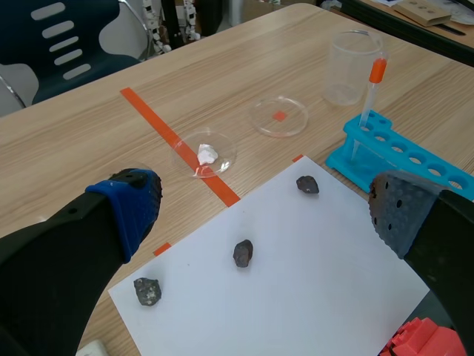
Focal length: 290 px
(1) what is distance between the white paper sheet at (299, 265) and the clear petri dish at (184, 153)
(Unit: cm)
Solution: 22.3 cm
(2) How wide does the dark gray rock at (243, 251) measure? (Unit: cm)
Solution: 1.9 cm
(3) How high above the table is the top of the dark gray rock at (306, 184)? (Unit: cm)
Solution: 2.1 cm
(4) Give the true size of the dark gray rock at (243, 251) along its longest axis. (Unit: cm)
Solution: 2.8 cm
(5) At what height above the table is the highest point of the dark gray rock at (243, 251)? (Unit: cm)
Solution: 2.1 cm
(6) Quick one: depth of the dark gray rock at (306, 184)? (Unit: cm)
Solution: 35.8 cm
